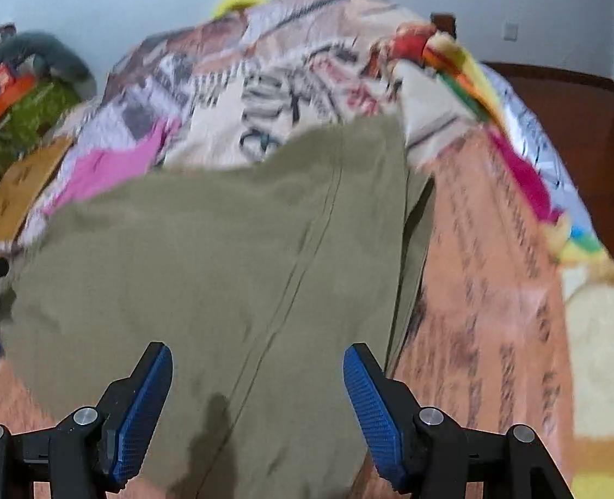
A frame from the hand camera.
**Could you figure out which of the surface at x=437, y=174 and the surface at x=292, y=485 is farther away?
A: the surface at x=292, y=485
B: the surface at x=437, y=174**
B

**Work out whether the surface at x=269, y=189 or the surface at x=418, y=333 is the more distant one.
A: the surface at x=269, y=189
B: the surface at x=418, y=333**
A

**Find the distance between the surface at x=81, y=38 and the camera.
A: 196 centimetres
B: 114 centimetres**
B

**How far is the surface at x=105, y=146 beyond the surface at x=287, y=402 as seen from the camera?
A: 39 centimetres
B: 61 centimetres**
A

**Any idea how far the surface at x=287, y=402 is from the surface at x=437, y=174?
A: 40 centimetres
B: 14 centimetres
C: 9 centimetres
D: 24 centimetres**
D

